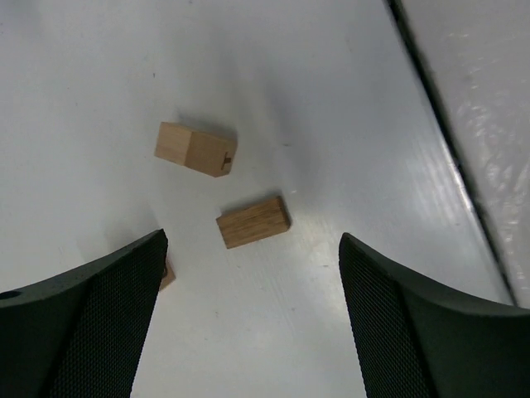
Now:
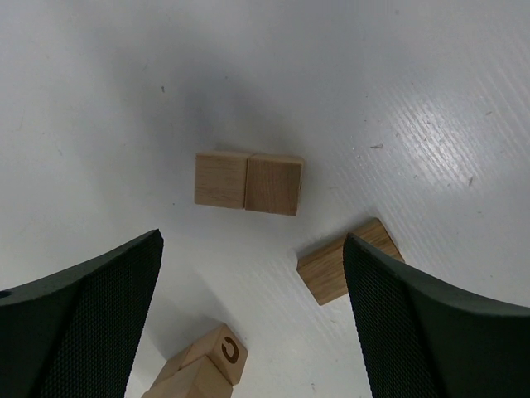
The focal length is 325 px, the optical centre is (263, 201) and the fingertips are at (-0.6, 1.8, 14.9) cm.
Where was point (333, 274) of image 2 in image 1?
[239, 228]
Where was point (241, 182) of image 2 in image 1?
[186, 147]
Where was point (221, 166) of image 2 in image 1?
[176, 134]
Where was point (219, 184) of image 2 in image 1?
[171, 145]
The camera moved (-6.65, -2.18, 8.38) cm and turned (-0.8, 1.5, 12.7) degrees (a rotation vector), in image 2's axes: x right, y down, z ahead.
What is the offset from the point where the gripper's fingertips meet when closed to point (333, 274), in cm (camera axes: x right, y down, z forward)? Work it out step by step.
Same point in image 1: (239, 228)
Lens distortion: small
With the camera's turn undone = (239, 228) rotated by (0.8, -1.5, -12.7) degrees = (237, 229)
Disparity in x = 237 - 333 = -96 px
Pixels from centre = 237 - 263 = -26 px
Depth = (focal length * move right - pixels from centre * move ahead) / disparity = (325 * (-6.65) - (-26) * 8.38) / (-96) = (-2161.25 - (-217.88)) / (-96) = -1943.37 / (-96) = 20.2 cm
Right of the camera = (x - centre x) * depth / focal length = (333 - 263) * 20.2 / 325 = 4.4 cm
Down from the camera = (y - centre y) * depth / focal length = (274 - 201) * 20.2 / 325 = 4.5 cm
From the fingertips = (right, down, depth) - fingertips = (4.4, 4.5, 20.2) - (-0.6, 1.8, 14.9) = (5.0, 2.7, 5.3) cm
Would the fingertips close on that exact spot? no
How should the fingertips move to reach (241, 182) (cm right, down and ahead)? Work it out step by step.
Same point in image 1: (186, 147)
Lens distortion: small
With the camera's turn undone = (186, 147) rotated by (0.8, -1.5, -12.7) degrees = (166, 161)
Disparity in x = 166 - 241 = -75 px
Pixels from centre = 166 - 263 = -97 px
Depth = (focal length * move right - pixels from centre * move ahead) / disparity = (325 * (-6.65) - (-97) * 8.38) / (-75) = (-2161.25 - (-812.86)) / (-75) = -1348.39 / (-75) = 18.0 cm
Right of the camera = (x - centre x) * depth / focal length = (241 - 263) * 18.0 / 325 = -1.2 cm
Down from the camera = (y - centre y) * depth / focal length = (182 - 201) * 18.0 / 325 = -1.1 cm
From the fingertips = (right, down, depth) - fingertips = (-1.2, -1.1, 18.0) - (-0.6, 1.8, 14.9) = (-0.6, -2.9, 3.1) cm
Would the fingertips close on that exact spot? no
